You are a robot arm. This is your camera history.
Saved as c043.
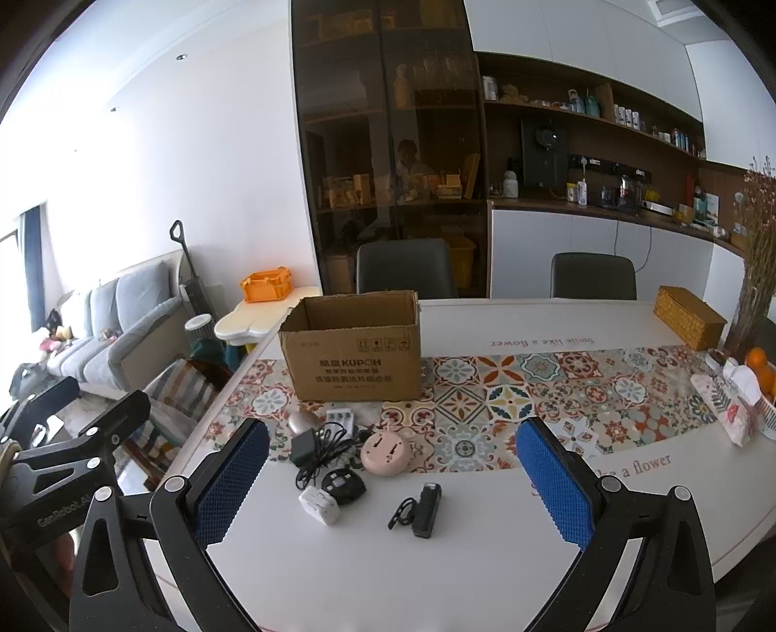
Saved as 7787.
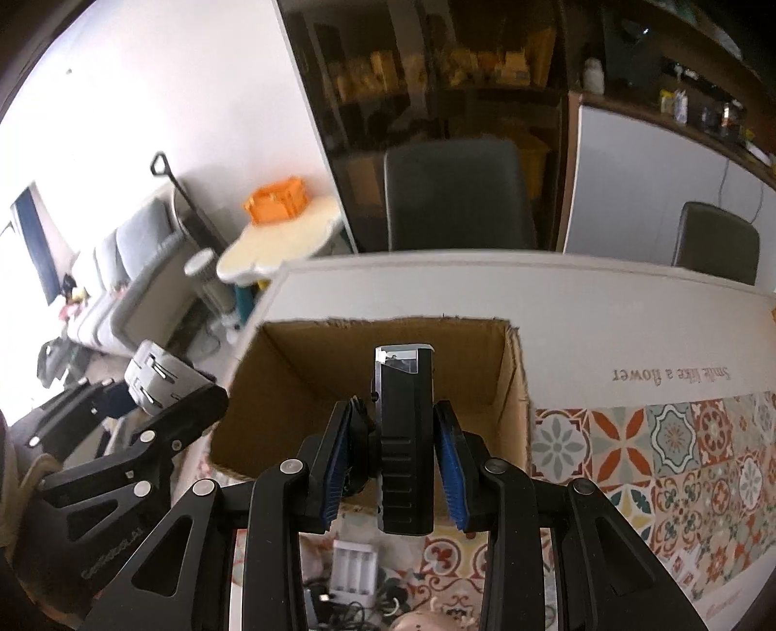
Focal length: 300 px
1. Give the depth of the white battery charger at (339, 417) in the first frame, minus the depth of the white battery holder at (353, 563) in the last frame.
25.1 cm.
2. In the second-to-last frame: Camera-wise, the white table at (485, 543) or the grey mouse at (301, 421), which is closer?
The white table.
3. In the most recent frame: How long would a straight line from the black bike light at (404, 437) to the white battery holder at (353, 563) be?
About 25.5 cm.
